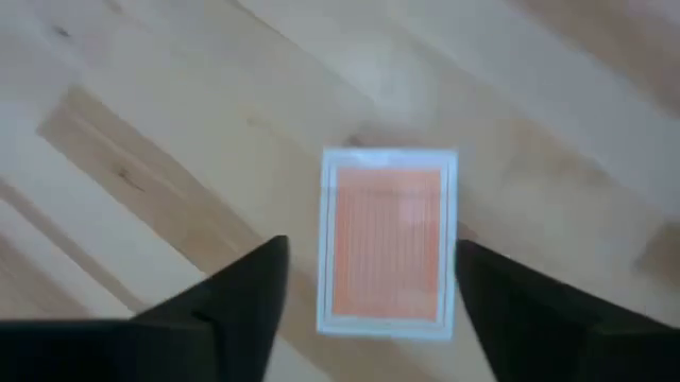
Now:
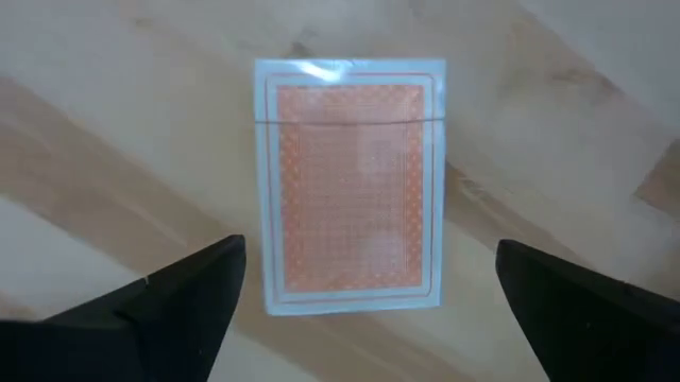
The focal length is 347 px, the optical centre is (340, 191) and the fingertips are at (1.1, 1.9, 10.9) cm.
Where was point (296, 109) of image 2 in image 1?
[350, 184]
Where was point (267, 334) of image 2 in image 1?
[314, 351]
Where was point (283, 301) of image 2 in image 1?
[330, 322]
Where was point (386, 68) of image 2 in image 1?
[414, 157]
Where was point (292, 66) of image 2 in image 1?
[349, 153]
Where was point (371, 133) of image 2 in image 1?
[401, 202]
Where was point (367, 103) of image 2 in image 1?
[399, 180]
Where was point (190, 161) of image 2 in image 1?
[272, 215]
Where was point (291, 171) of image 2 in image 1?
[342, 228]
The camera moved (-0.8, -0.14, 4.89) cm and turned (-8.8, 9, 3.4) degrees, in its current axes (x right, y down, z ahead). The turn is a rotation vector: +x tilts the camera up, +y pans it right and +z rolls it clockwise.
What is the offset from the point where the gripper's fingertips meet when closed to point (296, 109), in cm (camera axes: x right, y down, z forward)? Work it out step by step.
In image 1: (350, 184)
Lens distortion: small
With the camera's turn undone = (350, 184) rotated by (8.8, -9, -3.4) degrees = (293, 131)
Shift in y = 131 - 109 = 22 px
Pixels from centre = 131 - 191 = -60 px
Depth = (focal length · move down - pixels from centre · move ahead) / shift = (347 · (-0.14) - (-60) · 4.89) / 22 = (-48.58 - (-293.4)) / 22 = 244.82 / 22 = 11.1 cm
Right of the camera = (x - centre x) · depth / focal length = (296 - 340) · 11.1 / 347 = -1.4 cm
Down from the camera = (y - centre y) · depth / focal length = (109 - 191) · 11.1 / 347 = -2.6 cm
Offset = (right, down, depth) - fingertips = (-1.4, -2.6, 11.1) - (1.1, 1.9, 10.9) = (-2.5, -4.5, 0.2) cm
If I closed now, would that point be between the fingertips? no
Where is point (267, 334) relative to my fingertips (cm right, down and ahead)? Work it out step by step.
In image 1: (314, 351)
Lens distortion: small
With the camera's turn undone = (314, 351) rotated by (8.8, -9, -3.4) degrees = (269, 296)
Shift in y = 296 - 334 = -38 px
Pixels from centre = 296 - 191 = 105 px
Depth = (focal length · move down - pixels from centre · move ahead) / shift = (347 · (-0.14) - 105 · 4.89) / (-38) = (-48.58 - 513.45) / (-38) = -562.03 / (-38) = 14.8 cm
Right of the camera = (x - centre x) · depth / focal length = (267 - 340) · 14.8 / 347 = -3.1 cm
Down from the camera = (y - centre y) · depth / focal length = (334 - 191) · 14.8 / 347 = 6.1 cm
Offset = (right, down, depth) - fingertips = (-3.1, 6.1, 14.8) - (1.1, 1.9, 10.9) = (-4.2, 4.2, 3.9) cm
If I closed now, would that point be between the fingertips? no
